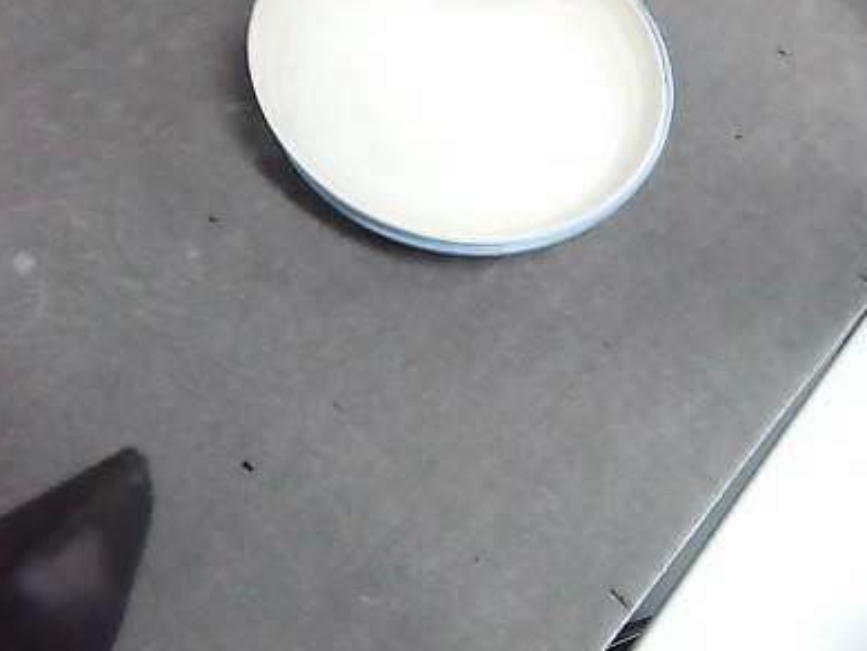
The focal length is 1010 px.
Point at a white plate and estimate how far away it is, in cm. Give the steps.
Pixel: (479, 112)
Opposite edges: (252, 76), (670, 76)
Size in the image = 670 − 252 = 418 px
Actual size ≈ 21.7 cm
Depth = focal length × actual size ÷ size in the image = 1010 × 21.7 ÷ 418 = 52.4 cm
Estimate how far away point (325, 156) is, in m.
0.481
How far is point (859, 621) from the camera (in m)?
0.424
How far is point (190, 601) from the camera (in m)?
0.378
